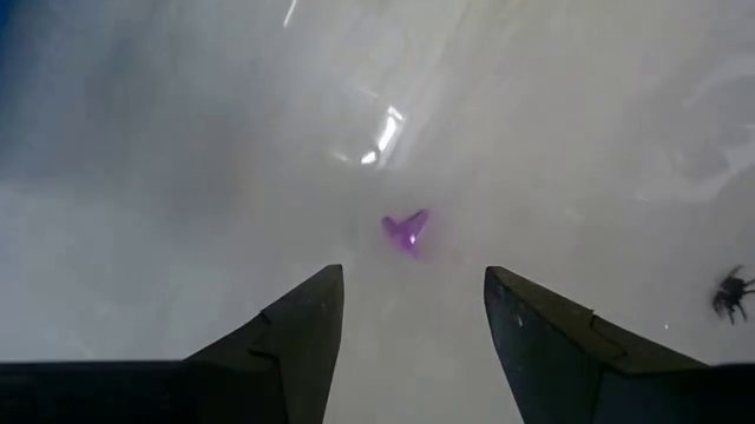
Which vertical direction, in this photo, should the gripper move to close the distance between itself and the spider?
down
Looking at the image, is the spider to the left or to the right of the gripper's fingertips?
right
With respect to the spider, is the tiny purple trinket on the right or the left as seen in the photo?
left
